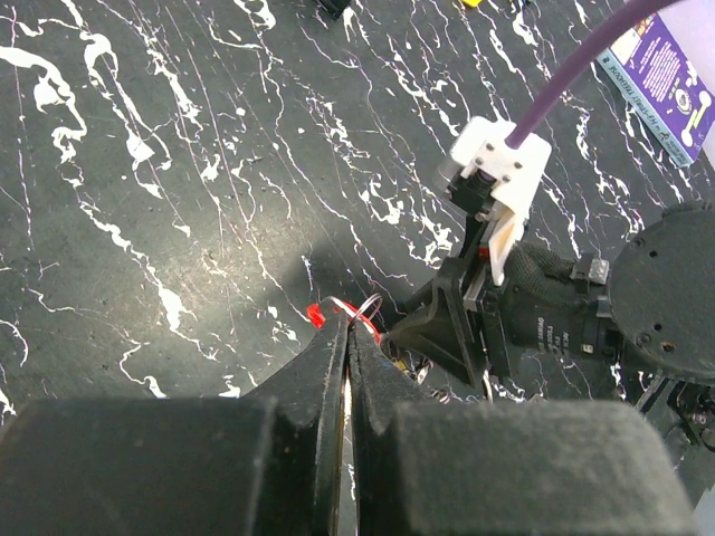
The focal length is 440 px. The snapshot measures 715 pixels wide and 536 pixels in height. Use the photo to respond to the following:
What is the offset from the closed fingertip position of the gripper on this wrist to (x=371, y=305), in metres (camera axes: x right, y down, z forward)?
(0.019, 0.008, 0.200)

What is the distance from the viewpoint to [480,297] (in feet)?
0.744

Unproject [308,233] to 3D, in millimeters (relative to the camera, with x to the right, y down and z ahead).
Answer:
(-31, -29, 339)

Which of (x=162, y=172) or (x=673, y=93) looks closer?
(x=162, y=172)

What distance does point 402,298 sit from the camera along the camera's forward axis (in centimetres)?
36.5

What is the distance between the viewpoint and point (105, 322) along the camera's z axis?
270 millimetres

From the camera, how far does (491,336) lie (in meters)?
0.249

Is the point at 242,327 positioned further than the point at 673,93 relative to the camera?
No

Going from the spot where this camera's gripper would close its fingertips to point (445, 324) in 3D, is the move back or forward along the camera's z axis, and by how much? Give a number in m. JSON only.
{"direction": "forward", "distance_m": 0.135}

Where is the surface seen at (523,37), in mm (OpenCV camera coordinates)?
(198, -266, 495)

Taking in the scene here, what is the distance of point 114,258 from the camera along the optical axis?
0.913 feet

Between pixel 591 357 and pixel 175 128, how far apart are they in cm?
30.3

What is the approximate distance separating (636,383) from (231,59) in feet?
1.689

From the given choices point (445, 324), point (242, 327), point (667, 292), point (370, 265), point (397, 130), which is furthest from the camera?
point (397, 130)

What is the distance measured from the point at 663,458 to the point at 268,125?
13.57 inches

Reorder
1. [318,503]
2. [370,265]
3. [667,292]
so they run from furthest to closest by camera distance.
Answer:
[370,265] → [667,292] → [318,503]

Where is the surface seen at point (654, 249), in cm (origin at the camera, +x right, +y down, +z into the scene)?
(10.7, -0.8, 15.2)

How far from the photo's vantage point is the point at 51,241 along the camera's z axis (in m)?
0.265

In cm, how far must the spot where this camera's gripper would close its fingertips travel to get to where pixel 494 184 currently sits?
10.3

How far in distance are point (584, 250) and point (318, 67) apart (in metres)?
0.337

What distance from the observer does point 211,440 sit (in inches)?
1.24

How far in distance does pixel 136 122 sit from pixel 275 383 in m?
0.277

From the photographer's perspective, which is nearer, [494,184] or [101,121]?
[494,184]

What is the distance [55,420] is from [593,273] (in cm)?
24.7

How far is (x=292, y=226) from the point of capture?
334 millimetres

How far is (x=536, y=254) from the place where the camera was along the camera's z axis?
9.83 inches

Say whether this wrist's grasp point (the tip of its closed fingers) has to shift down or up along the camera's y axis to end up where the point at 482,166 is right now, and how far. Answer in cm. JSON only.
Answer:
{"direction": "up", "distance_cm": 6.7}
